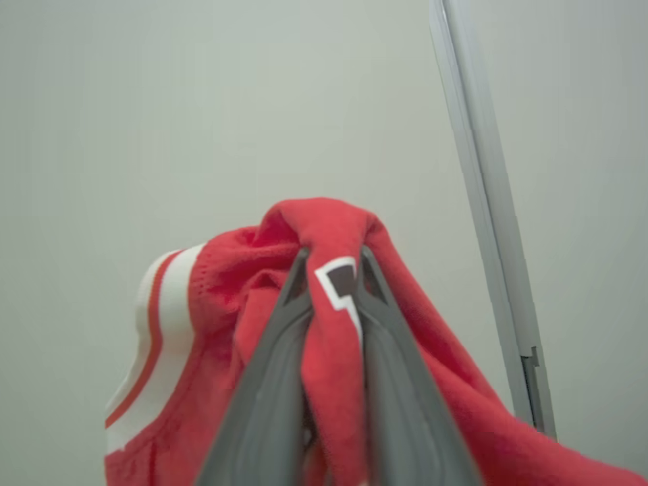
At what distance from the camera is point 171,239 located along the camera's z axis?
531 millimetres

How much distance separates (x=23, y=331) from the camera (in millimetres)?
537

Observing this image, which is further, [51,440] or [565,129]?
[51,440]

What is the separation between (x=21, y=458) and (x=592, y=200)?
102.3 cm

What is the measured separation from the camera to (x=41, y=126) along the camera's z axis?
533 mm

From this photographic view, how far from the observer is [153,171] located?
1.740 ft

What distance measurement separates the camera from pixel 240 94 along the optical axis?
525mm

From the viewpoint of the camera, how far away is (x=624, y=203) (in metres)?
0.497

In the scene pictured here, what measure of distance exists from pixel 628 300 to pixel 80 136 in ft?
3.018

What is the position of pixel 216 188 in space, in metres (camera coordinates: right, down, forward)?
(-0.168, -0.086, 0.529)

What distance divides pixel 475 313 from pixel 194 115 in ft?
1.779

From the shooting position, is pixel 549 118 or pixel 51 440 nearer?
pixel 549 118

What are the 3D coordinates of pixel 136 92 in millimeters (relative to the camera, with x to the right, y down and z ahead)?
(-297, -239, 530)

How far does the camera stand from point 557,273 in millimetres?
505

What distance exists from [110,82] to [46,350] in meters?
0.439

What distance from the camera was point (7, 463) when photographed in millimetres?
551
